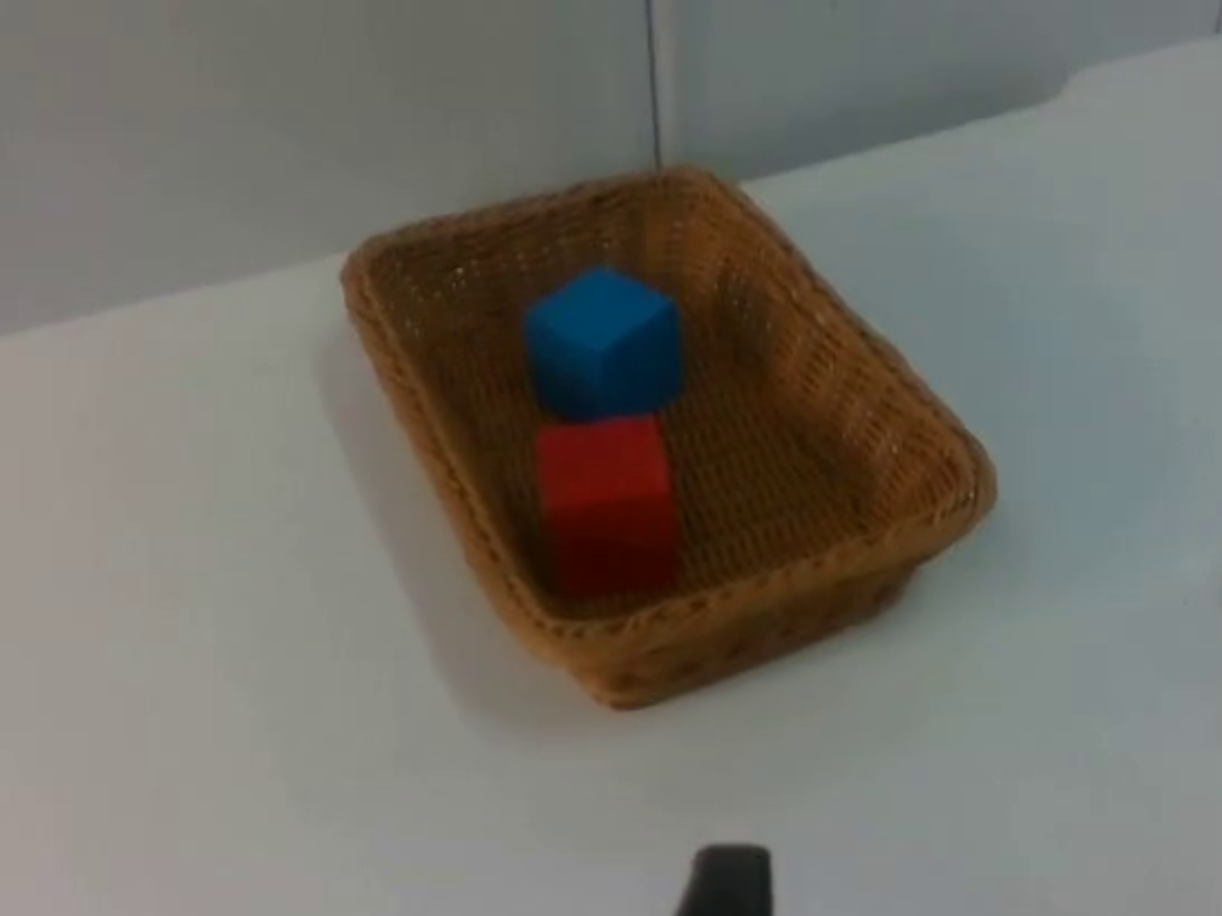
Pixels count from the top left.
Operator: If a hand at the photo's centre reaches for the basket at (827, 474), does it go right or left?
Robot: Right
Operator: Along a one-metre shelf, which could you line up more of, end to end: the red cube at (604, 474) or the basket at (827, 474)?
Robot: The red cube
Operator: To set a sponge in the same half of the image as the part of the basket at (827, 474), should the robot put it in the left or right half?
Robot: Right
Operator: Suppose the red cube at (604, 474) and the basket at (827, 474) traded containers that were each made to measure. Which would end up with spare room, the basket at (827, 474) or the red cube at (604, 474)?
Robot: The red cube
